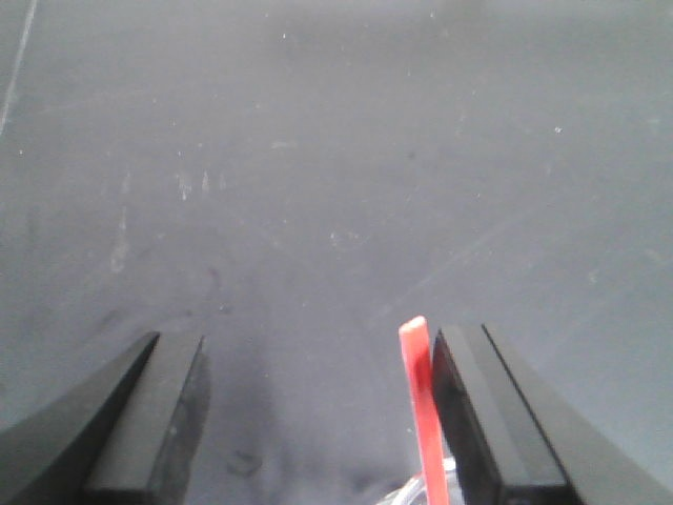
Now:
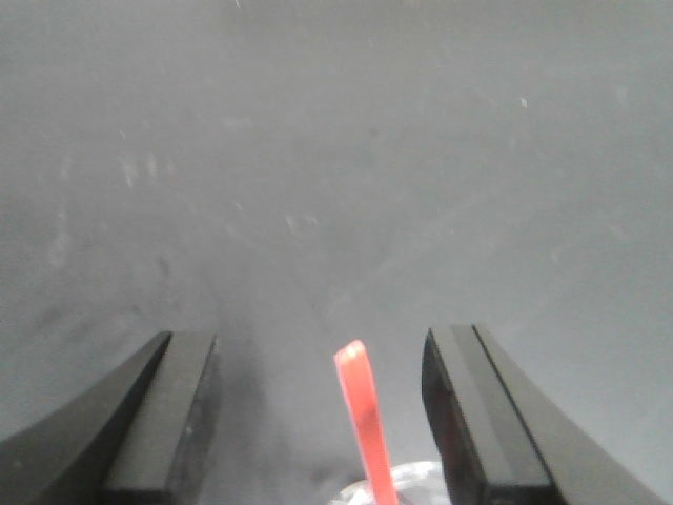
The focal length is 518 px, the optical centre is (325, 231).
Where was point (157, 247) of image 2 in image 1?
[209, 257]
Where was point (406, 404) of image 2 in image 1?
hidden
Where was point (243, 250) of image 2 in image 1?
[289, 262]
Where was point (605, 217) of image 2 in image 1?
[641, 240]
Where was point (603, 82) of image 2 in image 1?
[636, 112]
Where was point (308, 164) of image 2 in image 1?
[350, 184]
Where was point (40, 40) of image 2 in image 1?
[105, 67]
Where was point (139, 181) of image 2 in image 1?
[193, 196]
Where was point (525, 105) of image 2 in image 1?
[560, 132]
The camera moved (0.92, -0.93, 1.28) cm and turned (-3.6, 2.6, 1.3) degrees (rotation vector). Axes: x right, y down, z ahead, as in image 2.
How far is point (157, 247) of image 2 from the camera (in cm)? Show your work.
Match in image 1: (209, 257)
Lens distortion: small
With the camera's turn undone = (209, 257) rotated by (3.6, -2.6, -1.3) degrees = (184, 227)
Disparity in x = 184 − 157 = 27 px
Pixels from centre = 184 − 325 = -141 px
Depth = (focal length × move right − pixels from centre × move ahead) ÷ disparity = (518 × 0.92 − (-141) × 1.28) ÷ 27 = (476.56 − (-180.48)) ÷ 27 = 657.04 ÷ 27 = 24.3 cm
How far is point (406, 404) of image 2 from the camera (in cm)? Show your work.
Match in image 1: hidden, so can't triangulate
Depth by eye ≈ 22.6 cm
